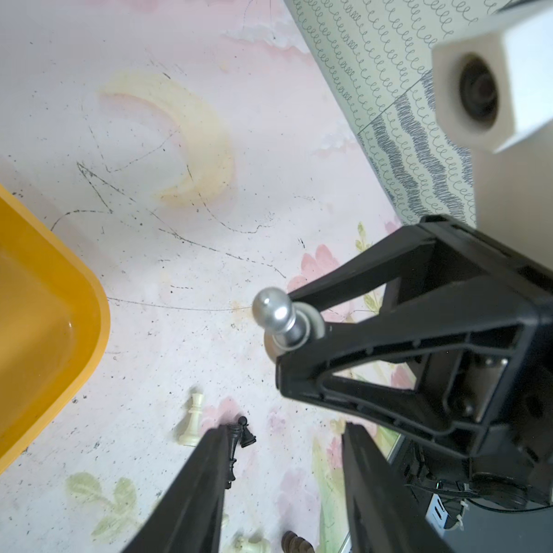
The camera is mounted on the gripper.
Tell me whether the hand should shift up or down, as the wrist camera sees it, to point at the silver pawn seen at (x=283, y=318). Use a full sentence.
In the camera picture, the jaws need to travel toward the silver pawn seen at (x=283, y=318) by going up.

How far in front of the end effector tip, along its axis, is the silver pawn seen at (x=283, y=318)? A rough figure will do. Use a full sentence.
The fingertips would draw level with the silver pawn seen at (x=283, y=318) after a forward move of 20 millimeters.

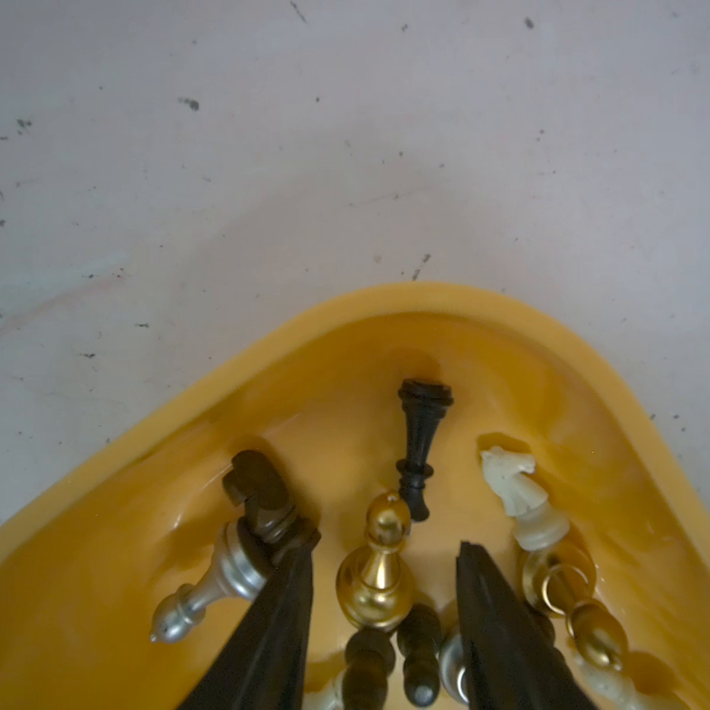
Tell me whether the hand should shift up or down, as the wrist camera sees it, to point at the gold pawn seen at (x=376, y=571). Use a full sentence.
In the camera picture, the jaws need to travel toward the gold pawn seen at (x=376, y=571) by going down.

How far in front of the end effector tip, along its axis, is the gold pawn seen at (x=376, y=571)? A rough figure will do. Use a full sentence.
The fingertips would draw level with the gold pawn seen at (x=376, y=571) after a forward move of 20 millimeters.

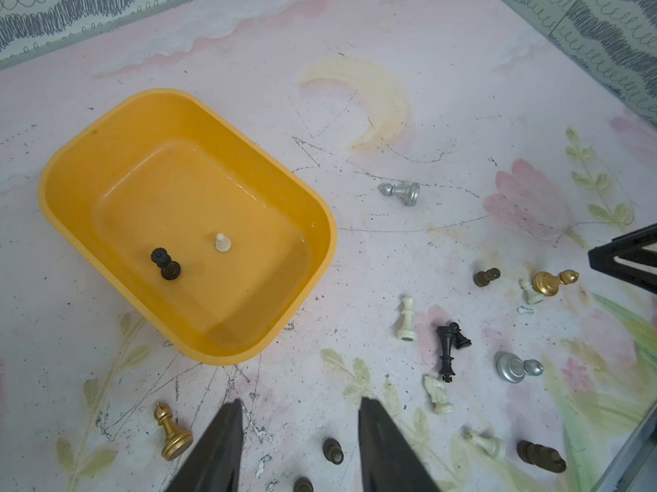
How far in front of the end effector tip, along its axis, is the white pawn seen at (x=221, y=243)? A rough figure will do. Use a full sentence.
The fingertips would draw level with the white pawn seen at (x=221, y=243) after a forward move of 213 millimeters.

